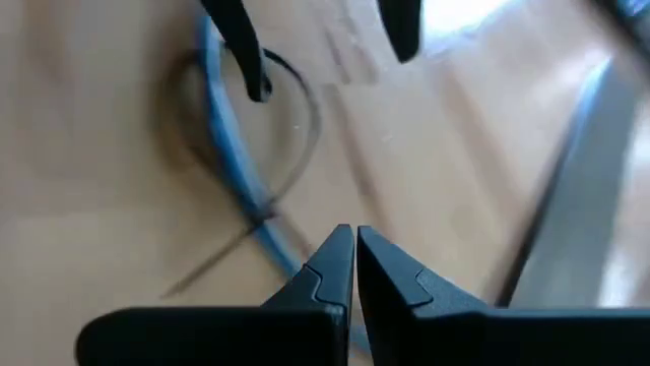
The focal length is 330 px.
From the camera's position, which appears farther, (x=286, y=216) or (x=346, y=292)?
(x=286, y=216)

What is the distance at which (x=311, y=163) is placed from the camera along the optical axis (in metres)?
0.162

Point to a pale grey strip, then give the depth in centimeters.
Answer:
[579, 212], 20.8 centimeters

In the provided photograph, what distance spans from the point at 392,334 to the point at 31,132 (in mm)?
143

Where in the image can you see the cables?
(229, 162)

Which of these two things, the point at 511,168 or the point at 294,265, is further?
the point at 511,168

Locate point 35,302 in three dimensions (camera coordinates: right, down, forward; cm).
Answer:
(-8.9, 3.6, 10.0)

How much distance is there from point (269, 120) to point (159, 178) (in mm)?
58

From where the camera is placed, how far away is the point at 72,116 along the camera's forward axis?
0.423 ft

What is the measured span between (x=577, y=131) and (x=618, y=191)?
59 millimetres

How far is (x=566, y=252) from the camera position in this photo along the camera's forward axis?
0.184 m

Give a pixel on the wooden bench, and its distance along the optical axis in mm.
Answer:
[102,203], 119 mm

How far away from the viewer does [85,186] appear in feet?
0.393

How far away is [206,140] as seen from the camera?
146 mm

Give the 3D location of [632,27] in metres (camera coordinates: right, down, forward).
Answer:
(0.419, -0.213, 0.445)

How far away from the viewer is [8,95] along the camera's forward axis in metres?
0.124

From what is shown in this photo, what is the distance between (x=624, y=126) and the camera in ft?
1.030

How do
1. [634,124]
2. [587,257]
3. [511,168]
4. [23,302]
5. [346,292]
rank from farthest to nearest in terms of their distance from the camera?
1. [634,124]
2. [511,168]
3. [587,257]
4. [23,302]
5. [346,292]

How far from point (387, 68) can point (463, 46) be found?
0.319ft

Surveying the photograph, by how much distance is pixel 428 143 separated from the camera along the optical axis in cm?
20.0
